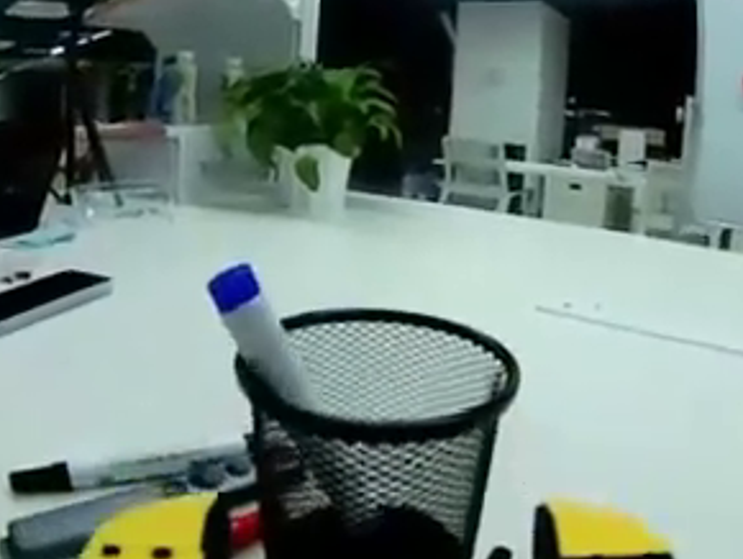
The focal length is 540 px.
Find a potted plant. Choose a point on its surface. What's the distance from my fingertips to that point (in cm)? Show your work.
Where the fingertips would meet: at (429, 466), depth: about 12.8 cm
Potted plant: at (306, 116), depth: about 95.1 cm
Forward = object depth - fingertip depth = 95.1 - 12.8 = 82.3 cm
Right of the fingertips: about -15.4 cm
Down from the fingertips: about -29.0 cm
Straight-line distance = sqrt(forward^2 + right^2 + down^2) = sqrt(82.3^2 + (-15.4)^2 + (-29.0)^2) = 88.6 cm
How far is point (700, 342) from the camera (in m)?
0.439
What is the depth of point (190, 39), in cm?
148.0
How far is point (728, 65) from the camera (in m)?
1.028
